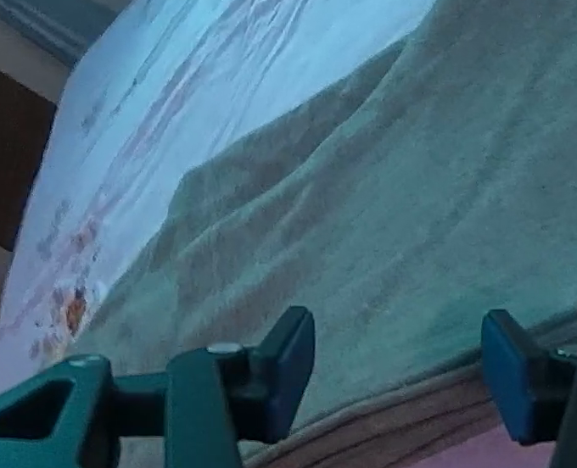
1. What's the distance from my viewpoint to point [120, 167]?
67.6 centimetres
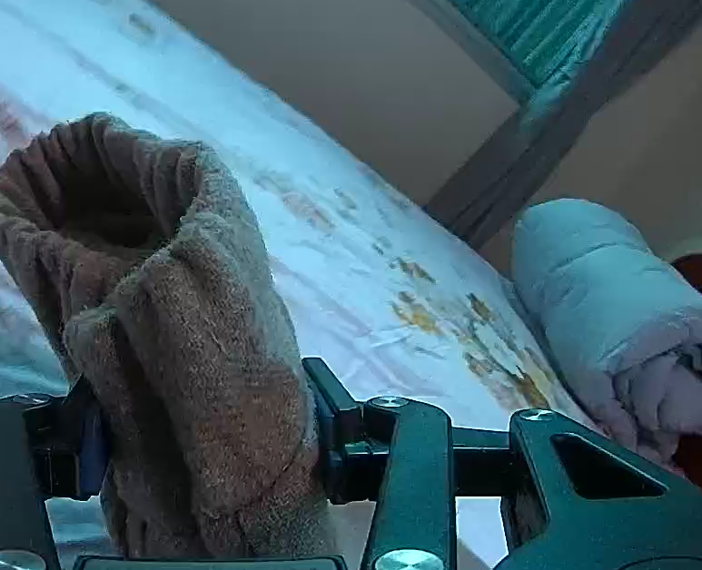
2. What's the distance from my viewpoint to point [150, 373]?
12.9 centimetres
